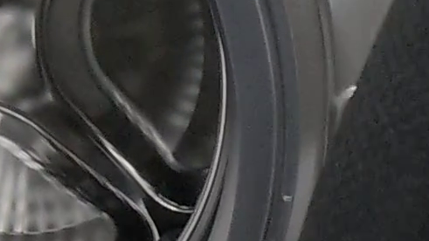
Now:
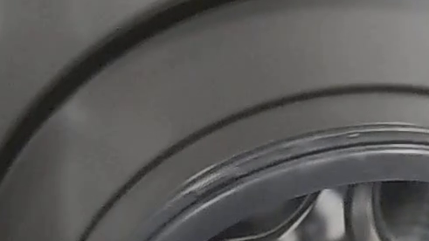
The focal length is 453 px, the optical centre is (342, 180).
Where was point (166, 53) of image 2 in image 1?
out of view
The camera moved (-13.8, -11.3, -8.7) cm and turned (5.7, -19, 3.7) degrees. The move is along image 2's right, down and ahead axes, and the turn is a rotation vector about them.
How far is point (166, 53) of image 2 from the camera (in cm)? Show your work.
In image 1: out of view, so can't triangulate
Depth ≈ 17.0 cm
